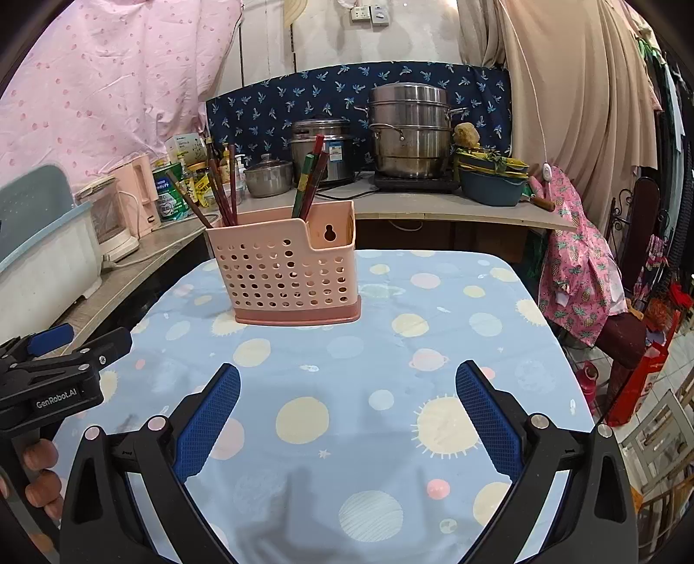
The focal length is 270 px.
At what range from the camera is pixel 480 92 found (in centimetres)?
80.7

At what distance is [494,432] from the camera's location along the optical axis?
0.071 metres

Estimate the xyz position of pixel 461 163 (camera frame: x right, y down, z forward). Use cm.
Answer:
(34.6, -39.1, 70.6)

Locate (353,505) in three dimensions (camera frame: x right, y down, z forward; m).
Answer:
(0.004, 0.168, 0.162)

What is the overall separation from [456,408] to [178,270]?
0.729m

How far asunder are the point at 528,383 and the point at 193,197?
1.174m

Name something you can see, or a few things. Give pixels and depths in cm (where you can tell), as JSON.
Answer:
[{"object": "navy leaf-print cloth", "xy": [359, 93], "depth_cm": 92.7}, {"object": "grey counter", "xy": [433, 208], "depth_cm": 66.9}, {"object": "pink sheet", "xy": [108, 87]}]

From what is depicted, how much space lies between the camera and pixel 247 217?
34.7 centimetres

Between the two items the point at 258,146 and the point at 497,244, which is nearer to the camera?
the point at 497,244

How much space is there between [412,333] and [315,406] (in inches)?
5.81

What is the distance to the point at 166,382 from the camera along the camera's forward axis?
27.6 centimetres

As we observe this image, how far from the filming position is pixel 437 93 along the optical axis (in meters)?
0.638

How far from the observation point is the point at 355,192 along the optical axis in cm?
83.9

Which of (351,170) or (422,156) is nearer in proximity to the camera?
(422,156)

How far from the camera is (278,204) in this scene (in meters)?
0.799

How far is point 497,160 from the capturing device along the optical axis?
591 mm

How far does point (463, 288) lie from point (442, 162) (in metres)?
0.596

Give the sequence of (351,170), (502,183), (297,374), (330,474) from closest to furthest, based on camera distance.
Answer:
(330,474) → (297,374) → (502,183) → (351,170)
